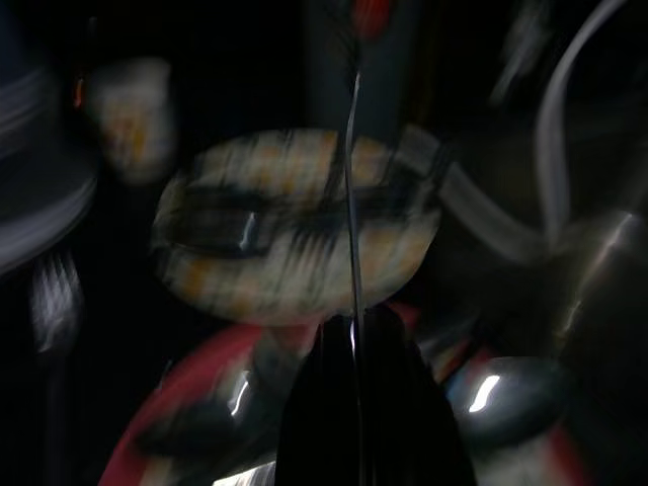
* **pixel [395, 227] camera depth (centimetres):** 26
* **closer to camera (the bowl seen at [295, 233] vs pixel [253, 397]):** pixel [253, 397]
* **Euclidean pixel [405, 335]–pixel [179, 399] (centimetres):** 16
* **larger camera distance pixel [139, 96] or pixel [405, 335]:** pixel [139, 96]
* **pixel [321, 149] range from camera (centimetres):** 34
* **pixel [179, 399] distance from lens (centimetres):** 21
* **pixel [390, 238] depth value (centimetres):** 25
